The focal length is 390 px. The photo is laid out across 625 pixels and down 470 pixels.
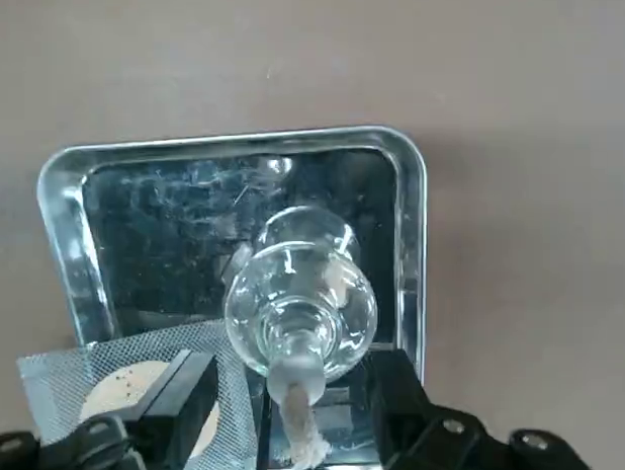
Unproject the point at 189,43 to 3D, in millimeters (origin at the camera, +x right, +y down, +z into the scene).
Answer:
(-64, -101, 205)

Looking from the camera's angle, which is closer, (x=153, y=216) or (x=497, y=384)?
(x=153, y=216)

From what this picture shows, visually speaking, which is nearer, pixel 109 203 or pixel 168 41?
pixel 168 41

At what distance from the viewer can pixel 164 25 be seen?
0.667 ft

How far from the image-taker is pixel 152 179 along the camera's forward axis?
225mm

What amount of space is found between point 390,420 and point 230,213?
16.0cm

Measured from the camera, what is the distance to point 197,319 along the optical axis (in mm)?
248

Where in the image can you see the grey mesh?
[64,371]

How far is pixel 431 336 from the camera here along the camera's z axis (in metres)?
0.249

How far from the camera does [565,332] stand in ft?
0.808

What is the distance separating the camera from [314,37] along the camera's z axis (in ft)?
0.668

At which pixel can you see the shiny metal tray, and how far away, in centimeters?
(411, 243), 22.2 centimeters

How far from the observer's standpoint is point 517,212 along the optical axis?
226 millimetres

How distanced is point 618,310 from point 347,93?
0.216 m

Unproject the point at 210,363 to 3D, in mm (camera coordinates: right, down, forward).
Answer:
(-33, 41, 127)

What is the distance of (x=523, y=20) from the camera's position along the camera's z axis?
0.199 m

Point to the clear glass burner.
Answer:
(300, 299)

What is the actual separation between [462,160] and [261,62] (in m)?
0.123

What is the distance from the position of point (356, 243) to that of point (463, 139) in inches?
3.30

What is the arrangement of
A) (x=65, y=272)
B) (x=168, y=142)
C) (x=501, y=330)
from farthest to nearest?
(x=501, y=330)
(x=65, y=272)
(x=168, y=142)
